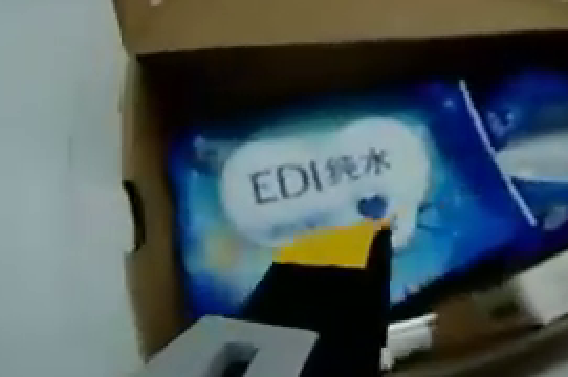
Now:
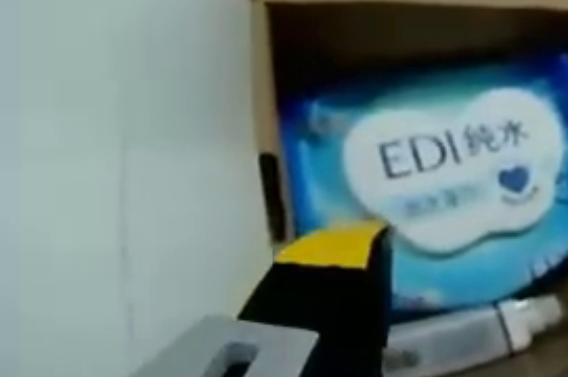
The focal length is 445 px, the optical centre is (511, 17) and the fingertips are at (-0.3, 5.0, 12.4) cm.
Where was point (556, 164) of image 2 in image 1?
[420, 192]
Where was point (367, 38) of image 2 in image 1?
[245, 77]
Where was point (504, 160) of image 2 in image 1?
[364, 188]
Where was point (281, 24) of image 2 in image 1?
[158, 70]
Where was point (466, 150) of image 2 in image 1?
[328, 179]
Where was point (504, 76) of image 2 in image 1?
[373, 106]
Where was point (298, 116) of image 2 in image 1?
[186, 149]
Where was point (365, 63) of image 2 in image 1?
[251, 97]
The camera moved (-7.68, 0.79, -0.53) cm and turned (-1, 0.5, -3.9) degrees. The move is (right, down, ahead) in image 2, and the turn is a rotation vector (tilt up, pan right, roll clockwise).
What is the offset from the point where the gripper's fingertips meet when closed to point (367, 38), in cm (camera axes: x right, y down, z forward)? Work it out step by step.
Same point in image 1: (245, 77)
Lens distortion: too large to triangulate
Depth by eye ≈ 18.8 cm
Right of the camera ≈ -6.3 cm
Down from the camera ≈ 0.9 cm
From the fingertips = (right, down, depth) - fingertips = (-6.3, 0.9, 18.8) - (-0.3, 5.0, 12.4) = (-6.0, -4.1, 6.4) cm
If I closed now, would that point be between the fingertips? no
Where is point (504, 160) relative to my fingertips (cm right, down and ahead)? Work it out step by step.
Same point in image 1: (364, 188)
Lens distortion: too large to triangulate
Depth by eye ≈ 20.7 cm
Right of the camera ≈ -0.4 cm
Down from the camera ≈ 6.9 cm
From the fingertips = (right, down, depth) - fingertips = (-0.4, 6.9, 20.7) - (-0.3, 5.0, 12.4) = (-0.1, 1.9, 8.3) cm
If I closed now, would that point be between the fingertips? no
